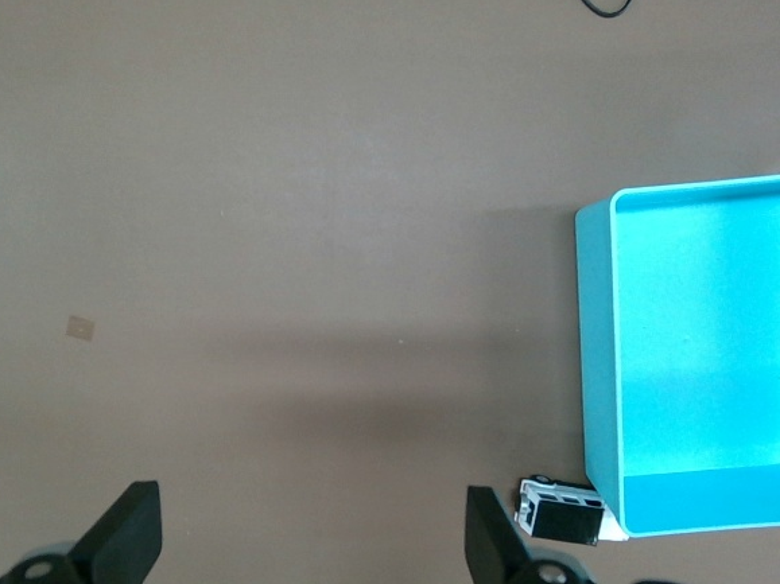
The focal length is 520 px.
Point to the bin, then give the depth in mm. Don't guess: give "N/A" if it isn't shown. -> (597,389), 511 mm
